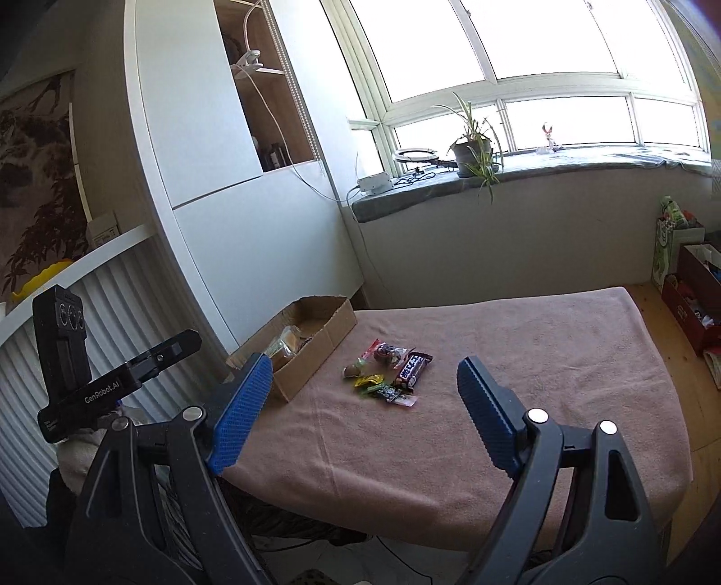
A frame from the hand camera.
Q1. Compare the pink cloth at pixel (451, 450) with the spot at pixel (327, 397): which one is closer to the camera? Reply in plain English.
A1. Pretty sure it's the pink cloth at pixel (451, 450).

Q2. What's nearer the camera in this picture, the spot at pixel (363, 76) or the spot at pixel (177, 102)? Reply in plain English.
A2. It looks like the spot at pixel (177, 102) is nearer.

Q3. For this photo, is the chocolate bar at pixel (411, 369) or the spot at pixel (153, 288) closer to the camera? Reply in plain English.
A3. It looks like the chocolate bar at pixel (411, 369) is nearer.

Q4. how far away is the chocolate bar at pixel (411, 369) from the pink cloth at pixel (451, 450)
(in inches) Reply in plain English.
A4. It comes to 5.8 inches.

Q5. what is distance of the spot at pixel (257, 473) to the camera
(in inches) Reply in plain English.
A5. Estimated at 12.0 inches.

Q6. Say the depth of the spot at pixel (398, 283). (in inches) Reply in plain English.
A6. Roughly 41.3 inches.

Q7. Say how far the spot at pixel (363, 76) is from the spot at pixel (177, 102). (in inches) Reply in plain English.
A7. Best guess: 50.6 inches.

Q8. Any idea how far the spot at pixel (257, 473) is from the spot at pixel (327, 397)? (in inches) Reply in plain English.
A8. That's roughly 6.7 inches.

